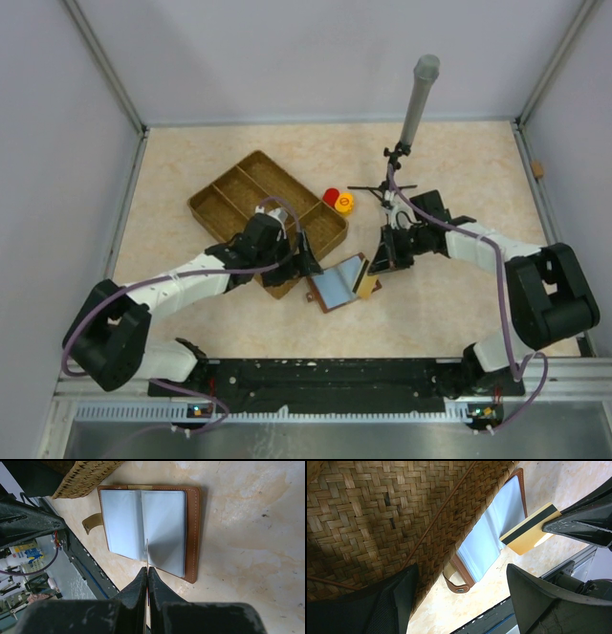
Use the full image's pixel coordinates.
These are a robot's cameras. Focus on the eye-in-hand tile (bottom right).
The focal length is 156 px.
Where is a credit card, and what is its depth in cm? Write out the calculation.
Pixel: (522, 535)
Endpoints: (510, 548), (559, 512)
Size in pixels = √((559 − 510)² + (548 − 512)²) = 61 px
True size ≈ 8.3 cm
Distance from the camera = focal length × true size / size in pixels = 156 × 8.3 / 61 = 21.2 cm
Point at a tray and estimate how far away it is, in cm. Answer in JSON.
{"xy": [379, 515], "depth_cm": 14.2}
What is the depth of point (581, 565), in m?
0.568
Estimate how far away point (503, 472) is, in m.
0.138
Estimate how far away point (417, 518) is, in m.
0.165
